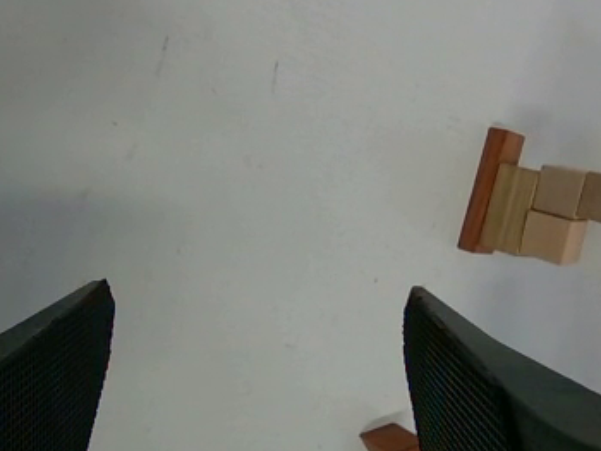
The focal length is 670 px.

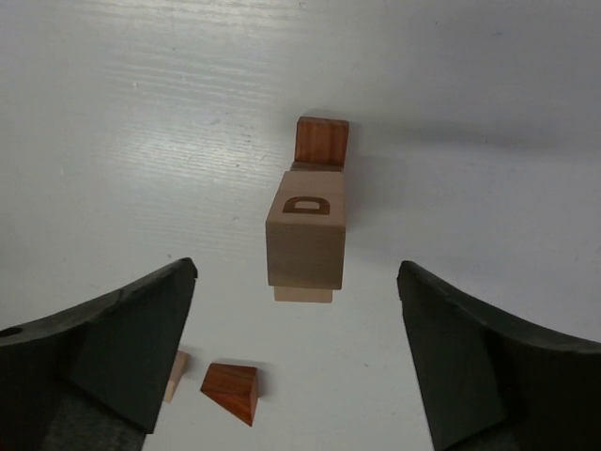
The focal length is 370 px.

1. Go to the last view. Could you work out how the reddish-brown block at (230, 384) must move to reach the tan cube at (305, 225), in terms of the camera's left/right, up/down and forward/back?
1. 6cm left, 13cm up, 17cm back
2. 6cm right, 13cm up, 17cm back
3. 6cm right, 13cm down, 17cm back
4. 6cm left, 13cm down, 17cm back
2
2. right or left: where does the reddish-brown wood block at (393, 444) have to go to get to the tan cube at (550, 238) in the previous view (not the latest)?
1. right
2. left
1
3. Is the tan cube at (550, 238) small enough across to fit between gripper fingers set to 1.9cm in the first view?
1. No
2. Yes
1
